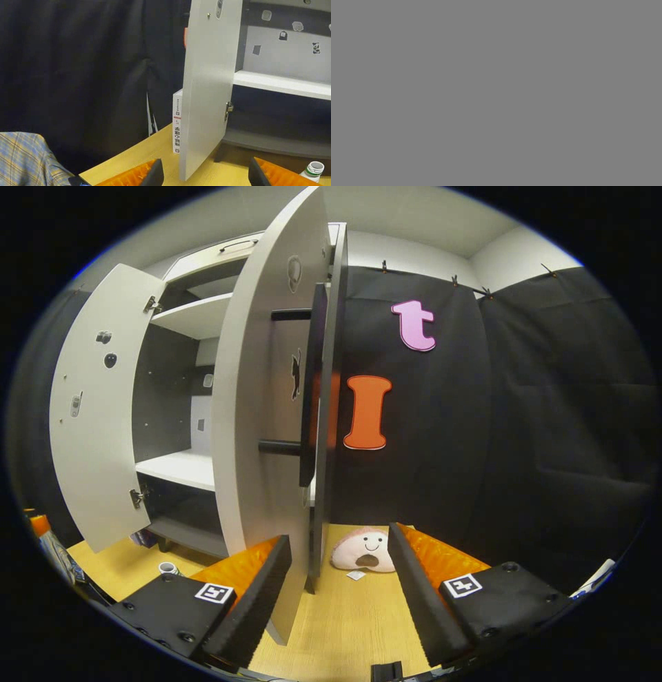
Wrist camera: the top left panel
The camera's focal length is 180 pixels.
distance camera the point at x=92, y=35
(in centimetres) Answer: Around 83.1 centimetres.
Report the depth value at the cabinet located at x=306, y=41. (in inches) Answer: Around 19.8 inches.
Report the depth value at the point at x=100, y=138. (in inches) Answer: Around 39.0 inches.
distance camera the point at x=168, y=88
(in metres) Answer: Around 1.155 metres.
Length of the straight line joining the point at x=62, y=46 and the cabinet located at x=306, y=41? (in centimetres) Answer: Around 106.7 centimetres.
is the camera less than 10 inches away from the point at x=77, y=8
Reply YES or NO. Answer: NO.
